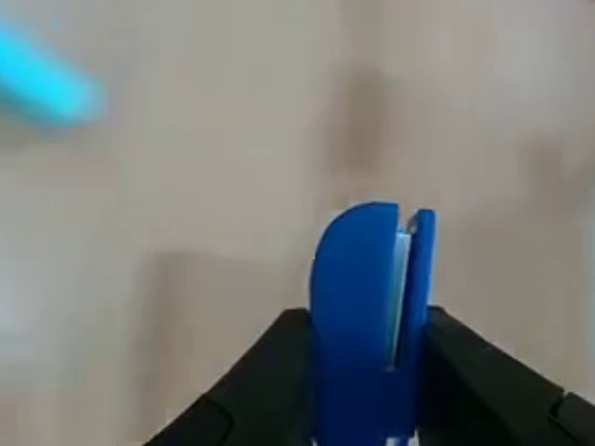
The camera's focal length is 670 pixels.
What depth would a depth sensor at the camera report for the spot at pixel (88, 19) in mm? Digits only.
190

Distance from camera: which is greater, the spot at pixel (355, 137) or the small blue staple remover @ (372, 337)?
spot at pixel (355, 137)

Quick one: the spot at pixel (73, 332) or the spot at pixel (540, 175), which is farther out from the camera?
spot at pixel (540, 175)

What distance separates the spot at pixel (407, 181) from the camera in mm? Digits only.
212

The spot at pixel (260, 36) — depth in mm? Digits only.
205

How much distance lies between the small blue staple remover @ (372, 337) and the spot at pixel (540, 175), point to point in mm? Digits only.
153

